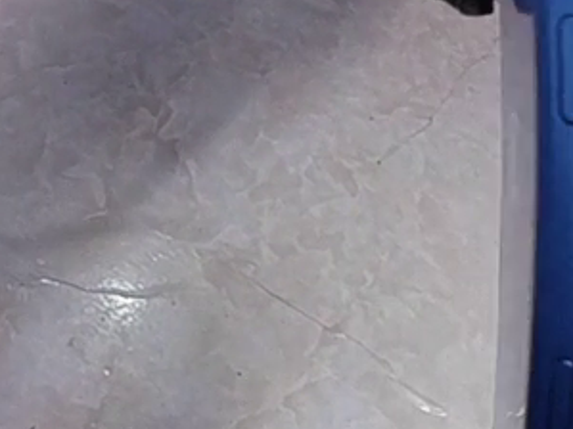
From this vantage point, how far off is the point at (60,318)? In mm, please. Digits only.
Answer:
253
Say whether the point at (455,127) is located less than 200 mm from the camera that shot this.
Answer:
no
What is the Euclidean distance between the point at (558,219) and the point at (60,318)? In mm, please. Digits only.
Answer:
222
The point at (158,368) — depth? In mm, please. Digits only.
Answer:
255
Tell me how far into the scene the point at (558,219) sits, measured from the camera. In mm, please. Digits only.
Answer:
69
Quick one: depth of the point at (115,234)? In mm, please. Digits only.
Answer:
287
